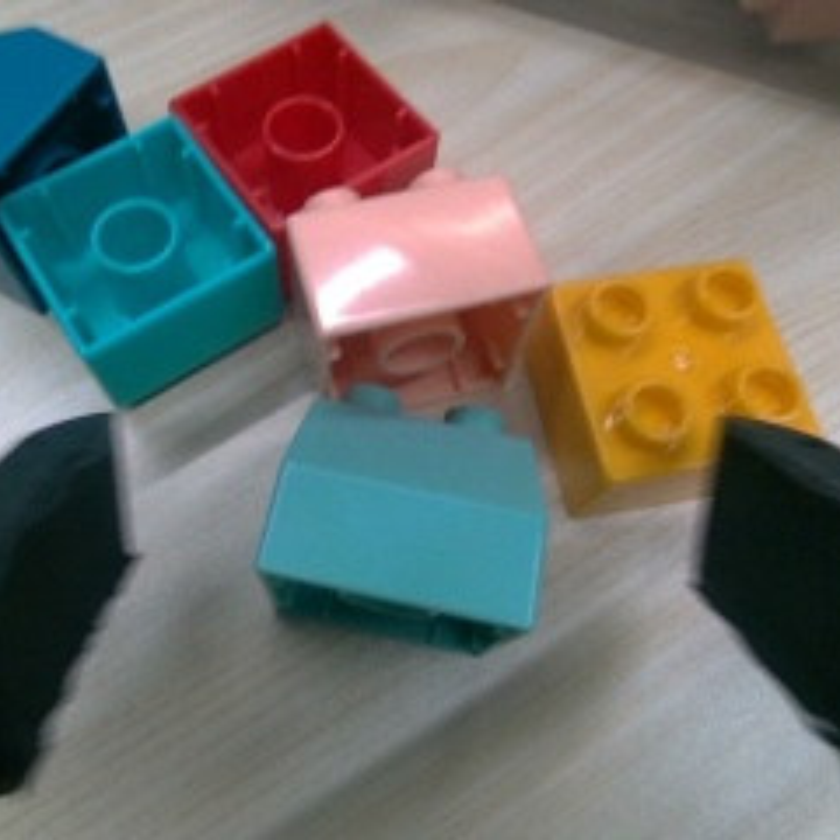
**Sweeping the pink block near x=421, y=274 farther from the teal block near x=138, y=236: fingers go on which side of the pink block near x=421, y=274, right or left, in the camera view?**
left

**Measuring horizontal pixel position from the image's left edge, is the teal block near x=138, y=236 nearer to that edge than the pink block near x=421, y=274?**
yes

